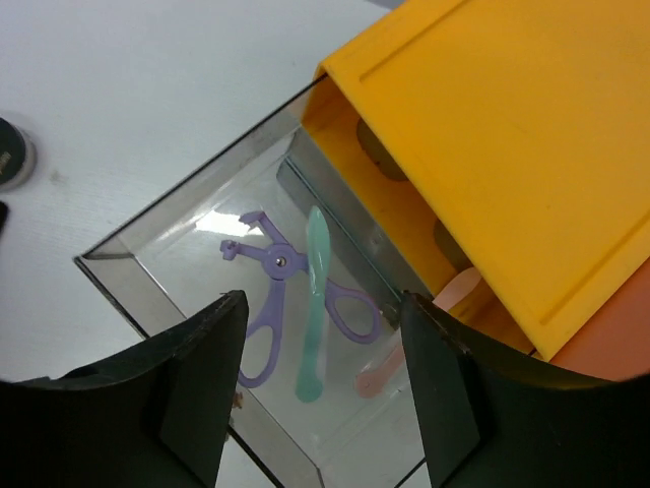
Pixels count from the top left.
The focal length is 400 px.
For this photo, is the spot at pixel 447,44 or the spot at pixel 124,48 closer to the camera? the spot at pixel 447,44
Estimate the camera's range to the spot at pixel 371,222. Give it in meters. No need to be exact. 0.23 m
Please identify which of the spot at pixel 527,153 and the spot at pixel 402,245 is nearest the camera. the spot at pixel 527,153
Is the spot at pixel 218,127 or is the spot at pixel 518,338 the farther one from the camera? the spot at pixel 218,127
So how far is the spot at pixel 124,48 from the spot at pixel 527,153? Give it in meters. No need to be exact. 0.36 m
